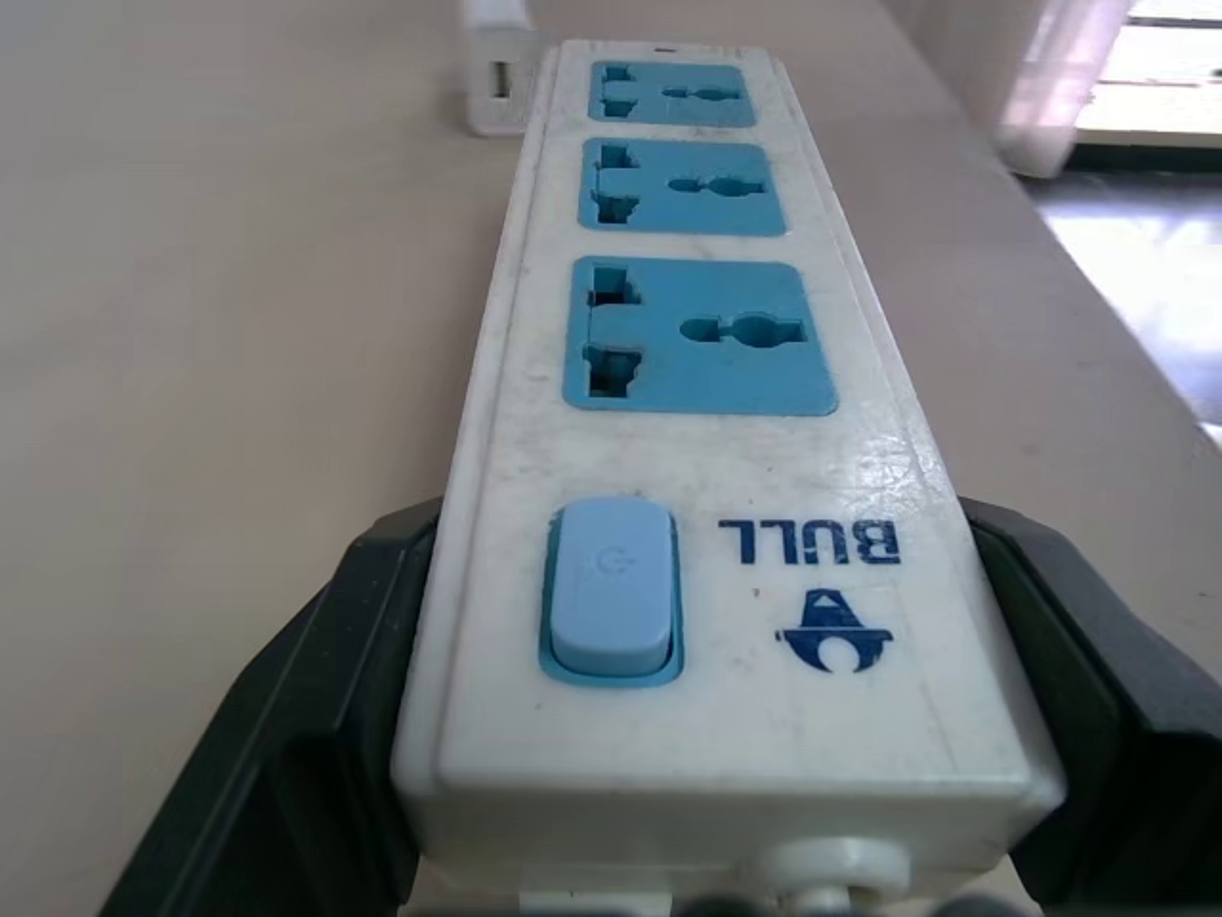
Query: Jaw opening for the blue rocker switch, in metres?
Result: Just about 0.012 m.
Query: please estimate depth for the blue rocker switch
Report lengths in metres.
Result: Roughly 0.071 m from the viewpoint.
